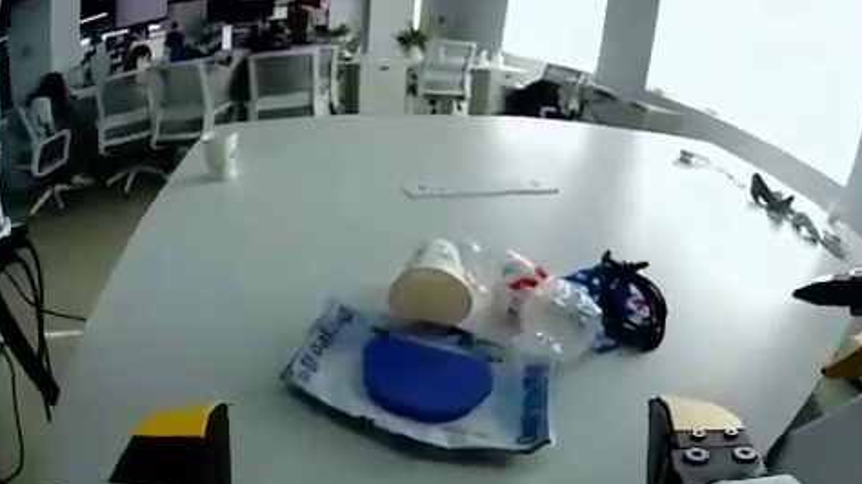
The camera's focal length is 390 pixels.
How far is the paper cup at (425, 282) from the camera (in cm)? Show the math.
Physical size ≈ 6.6 cm
Edges: (393, 282), (468, 282)
Apparent size = 468 − 393 = 75 px
Distance = focal length × physical size / apparent size = 390 × 6.6 / 75 = 34.3 cm
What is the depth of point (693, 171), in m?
1.022
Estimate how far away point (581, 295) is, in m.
0.342
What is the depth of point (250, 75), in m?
2.022
